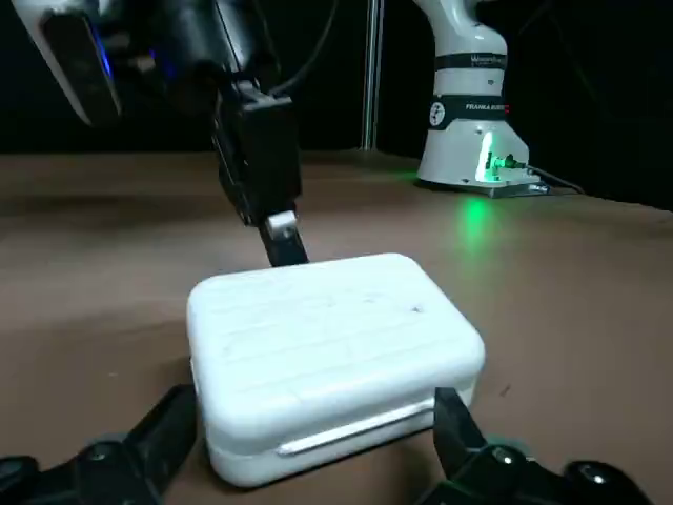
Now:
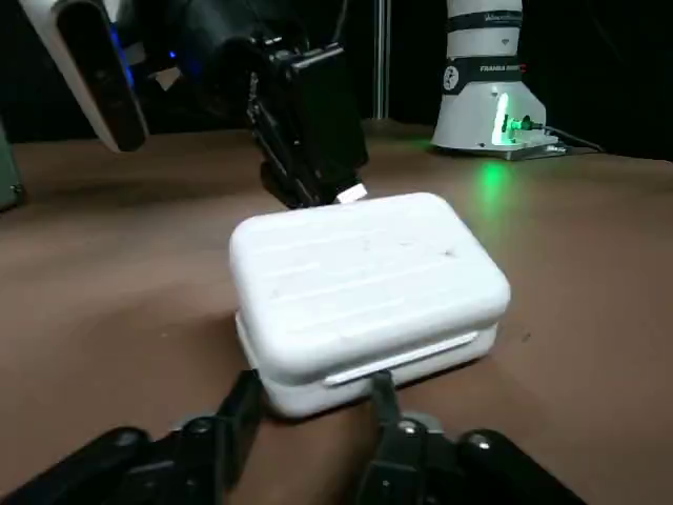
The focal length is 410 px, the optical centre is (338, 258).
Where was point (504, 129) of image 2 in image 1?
[488, 167]
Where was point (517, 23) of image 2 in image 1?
[502, 65]
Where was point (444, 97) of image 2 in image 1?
[430, 132]
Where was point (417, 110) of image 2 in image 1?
[405, 142]
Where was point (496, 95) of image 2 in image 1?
[481, 133]
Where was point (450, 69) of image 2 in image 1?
[436, 106]
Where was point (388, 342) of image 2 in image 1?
[350, 405]
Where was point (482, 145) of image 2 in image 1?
[466, 181]
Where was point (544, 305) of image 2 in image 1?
[521, 357]
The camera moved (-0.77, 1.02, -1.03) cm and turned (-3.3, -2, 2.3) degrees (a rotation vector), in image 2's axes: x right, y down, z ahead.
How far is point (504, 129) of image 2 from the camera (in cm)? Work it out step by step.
In image 1: (488, 167)
Lens distortion: small
Corrected for the turn = (488, 167) rotated by (3.3, 2, -2.3) degrees = (502, 134)
Parallax in y = 134 − 129 = 5 px, too small to triangulate
Depth by eye ≈ 63.7 cm
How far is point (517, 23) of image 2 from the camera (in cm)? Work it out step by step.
In image 1: (502, 65)
Lens distortion: small
Corrected for the turn = (502, 65) rotated by (3.3, 2, -2.3) degrees = (515, 25)
Parallax in x = 515 − 517 = -2 px, too small to triangulate
Depth by eye ≈ 60.6 cm
